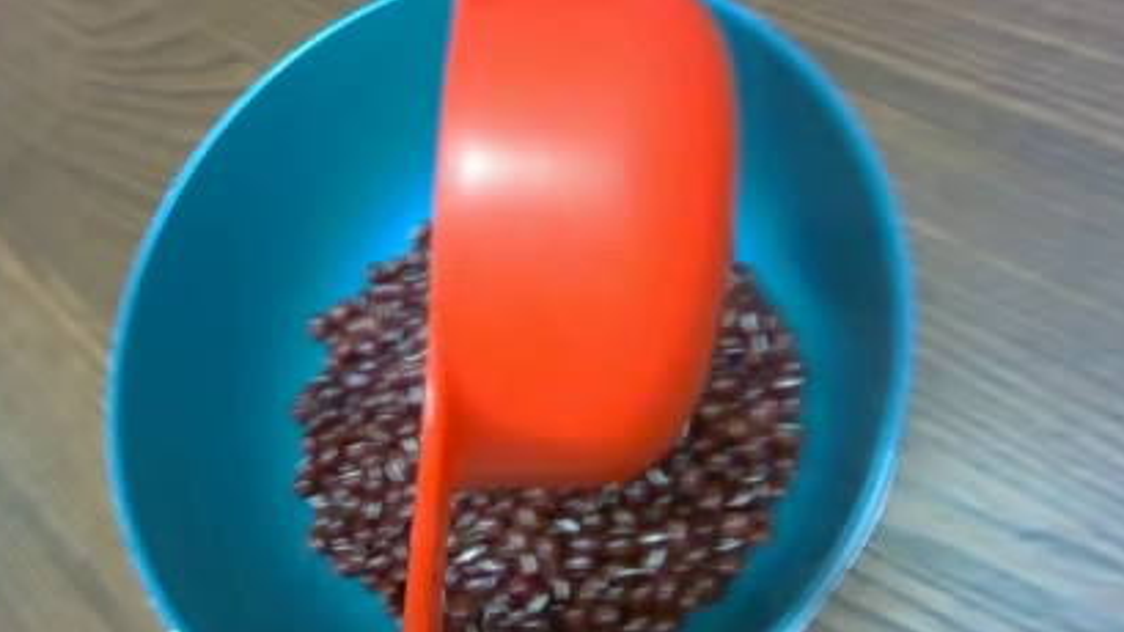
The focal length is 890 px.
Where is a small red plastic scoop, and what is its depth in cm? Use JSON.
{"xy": [592, 125], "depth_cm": 9.1}
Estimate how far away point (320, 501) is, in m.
0.235
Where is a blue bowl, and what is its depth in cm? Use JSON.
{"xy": [298, 199], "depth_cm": 23.2}
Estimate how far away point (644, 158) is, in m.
0.090
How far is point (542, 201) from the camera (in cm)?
9.1
